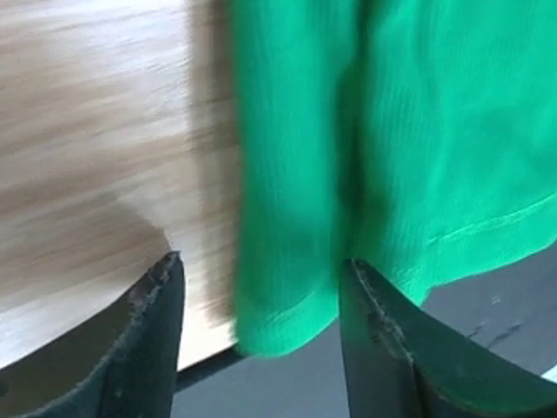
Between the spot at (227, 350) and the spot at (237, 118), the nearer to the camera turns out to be the spot at (237, 118).
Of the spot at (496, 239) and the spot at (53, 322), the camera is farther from the spot at (496, 239).
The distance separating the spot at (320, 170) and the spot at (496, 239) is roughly 79 millimeters.
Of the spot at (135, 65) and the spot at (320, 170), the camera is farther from the spot at (320, 170).
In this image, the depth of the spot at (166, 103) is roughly 130 millimeters.
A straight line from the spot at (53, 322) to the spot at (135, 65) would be 57 millimeters long.
